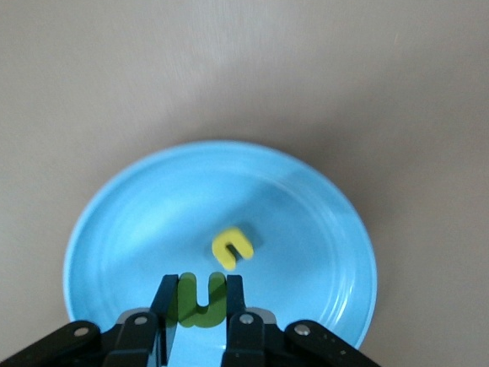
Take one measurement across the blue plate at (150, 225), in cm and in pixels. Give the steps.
Physical size ~ 18.2 cm
Opposite edges: (74, 229), (372, 249)
Apparent size = sqrt((372 - 74)**2 + (249 - 229)**2) = 299 px
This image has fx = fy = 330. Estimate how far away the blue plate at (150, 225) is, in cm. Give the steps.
Distance = focal length * physical size / apparent size = 330 * 18.2 / 299 = 20.1 cm
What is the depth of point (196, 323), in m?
0.146
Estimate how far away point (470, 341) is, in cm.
24.3
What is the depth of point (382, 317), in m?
0.239
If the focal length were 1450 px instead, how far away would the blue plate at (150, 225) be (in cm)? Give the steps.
Distance = focal length * physical size / apparent size = 1450 * 18.2 / 299 = 88.3 cm
